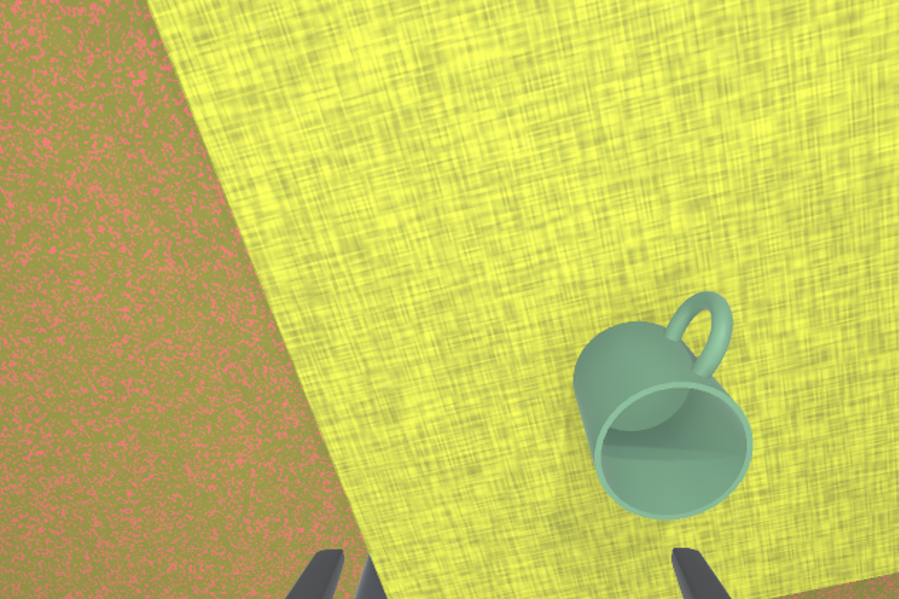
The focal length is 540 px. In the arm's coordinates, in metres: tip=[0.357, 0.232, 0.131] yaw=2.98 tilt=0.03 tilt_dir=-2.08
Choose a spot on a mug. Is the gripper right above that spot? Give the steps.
Mug: pixel (667, 428)
Going straight down, the gripper lands at: (504, 311)
Gap right in the image ≈ 0.102 m
Gap up in the image ≈ -0.075 m
Image right, in the arm's axes = (cos(yaw), sin(yaw)) = (cos(2.98), sin(2.98)) = (-0.987, 0.161)
Image up, in the arm's axes = (-sin(yaw), cos(yaw)) = (-0.161, -0.987)
Move = gap right * image right + gap up * image up = 0.102 * (-0.987, 0.161) + (-0.075) * (-0.161, -0.987) = (-0.089, 0.090) m
New position = tip + move = (0.357, 0.232) + (-0.089, 0.090) = (0.268, 0.322) m
Distance to move = sqrt((-0.089)^2 + 0.090^2) = 0.127 m
Lined up (within 0.02 m)? 0.127 >= 0.02, so no
